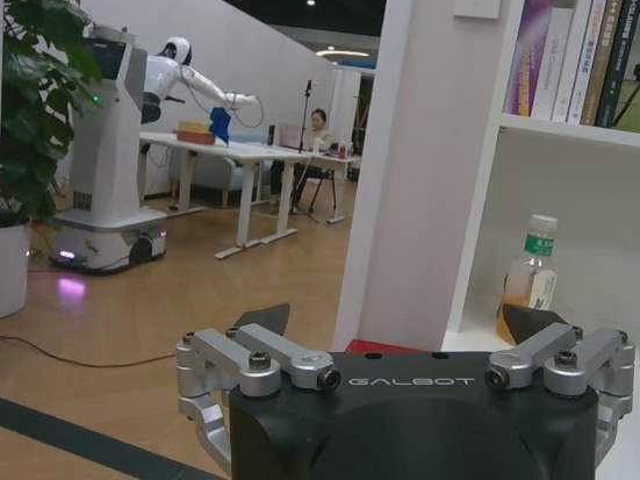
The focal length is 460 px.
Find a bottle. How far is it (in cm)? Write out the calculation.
Pixel: (530, 279)
Edge pixels: (506, 275), (554, 285)
Size in pixels = √((554 - 506)² + (285 - 275)²) = 49 px
Real size ≈ 7.1 cm
Depth = focal length · real size / size in pixels = 460 · 7.1 / 49 = 66.7 cm
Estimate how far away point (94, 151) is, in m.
2.46
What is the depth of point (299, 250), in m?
3.66
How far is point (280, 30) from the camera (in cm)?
632.4
